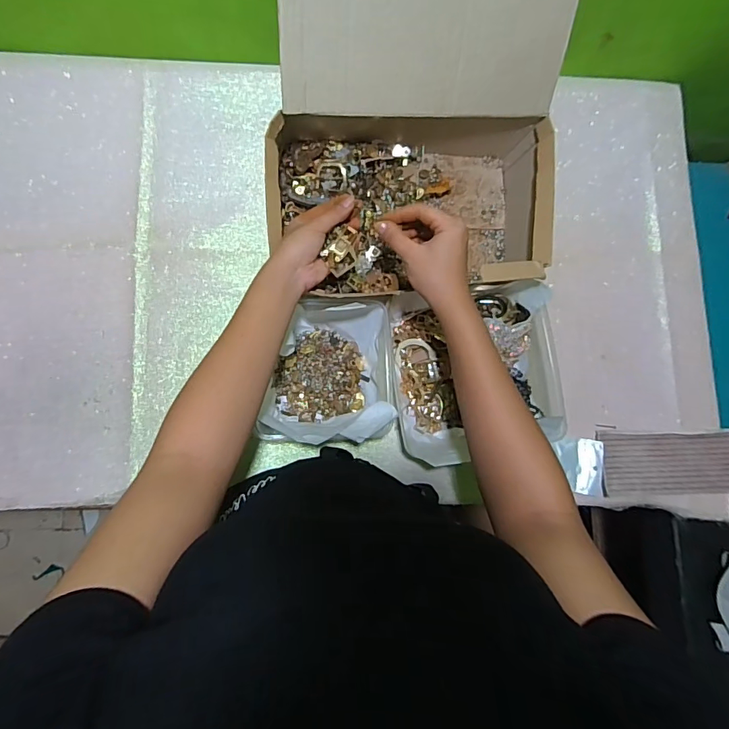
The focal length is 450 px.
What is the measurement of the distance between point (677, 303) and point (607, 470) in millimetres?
248

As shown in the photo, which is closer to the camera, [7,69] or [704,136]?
[7,69]

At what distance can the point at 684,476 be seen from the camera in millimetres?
634

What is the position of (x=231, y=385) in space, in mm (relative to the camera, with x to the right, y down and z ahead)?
(-119, 17, 390)

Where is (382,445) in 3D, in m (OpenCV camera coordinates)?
(0.019, 0.102, 0.588)

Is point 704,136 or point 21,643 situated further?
point 704,136

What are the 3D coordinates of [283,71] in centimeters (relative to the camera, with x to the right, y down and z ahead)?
(-8.9, -31.7, 46.2)

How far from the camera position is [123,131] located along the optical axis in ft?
1.880

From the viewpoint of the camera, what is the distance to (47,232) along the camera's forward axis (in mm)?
548

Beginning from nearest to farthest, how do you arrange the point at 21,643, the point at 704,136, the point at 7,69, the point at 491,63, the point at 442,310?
1. the point at 21,643
2. the point at 442,310
3. the point at 491,63
4. the point at 7,69
5. the point at 704,136

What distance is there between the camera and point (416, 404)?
0.582 m

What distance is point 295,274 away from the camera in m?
0.452

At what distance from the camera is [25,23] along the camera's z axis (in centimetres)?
51.6

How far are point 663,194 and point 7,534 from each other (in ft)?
5.363

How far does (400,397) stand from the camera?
575mm

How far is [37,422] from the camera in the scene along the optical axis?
525mm

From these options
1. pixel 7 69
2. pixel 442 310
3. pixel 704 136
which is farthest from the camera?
pixel 704 136

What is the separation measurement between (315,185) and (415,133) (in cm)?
14.9

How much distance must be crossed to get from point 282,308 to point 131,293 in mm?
252

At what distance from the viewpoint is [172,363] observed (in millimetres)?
555

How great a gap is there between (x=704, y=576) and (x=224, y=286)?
2.790ft

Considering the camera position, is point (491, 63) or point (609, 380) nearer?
point (491, 63)

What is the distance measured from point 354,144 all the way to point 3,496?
2.033ft
